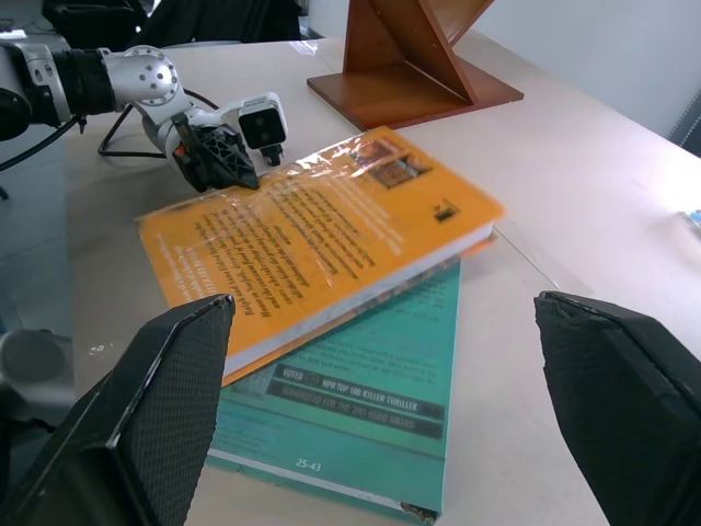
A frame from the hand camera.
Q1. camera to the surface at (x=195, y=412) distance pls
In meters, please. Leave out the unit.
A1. 0.076

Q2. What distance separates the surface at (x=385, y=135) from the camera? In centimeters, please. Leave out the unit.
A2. 41.9

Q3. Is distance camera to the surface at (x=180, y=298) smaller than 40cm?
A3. yes

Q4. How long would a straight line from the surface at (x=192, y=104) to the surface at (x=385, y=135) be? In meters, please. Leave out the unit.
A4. 0.196

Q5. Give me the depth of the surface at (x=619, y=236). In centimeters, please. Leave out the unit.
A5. 42.5

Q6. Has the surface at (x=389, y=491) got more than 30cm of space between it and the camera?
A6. no

